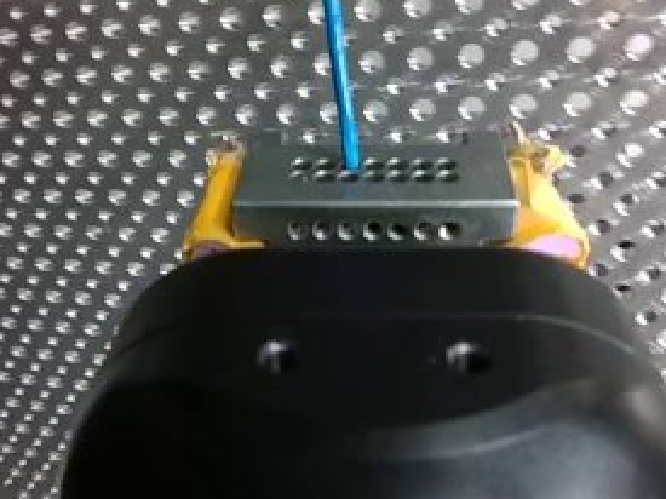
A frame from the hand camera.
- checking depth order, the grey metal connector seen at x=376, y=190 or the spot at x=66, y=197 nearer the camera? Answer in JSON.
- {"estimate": "grey metal connector seen at x=376, y=190"}
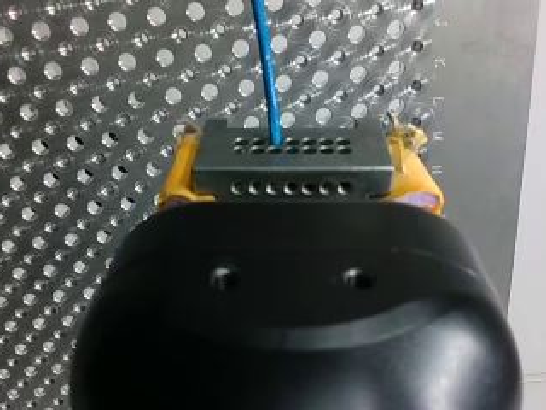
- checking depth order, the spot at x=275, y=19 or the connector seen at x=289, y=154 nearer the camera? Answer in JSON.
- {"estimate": "connector seen at x=289, y=154"}
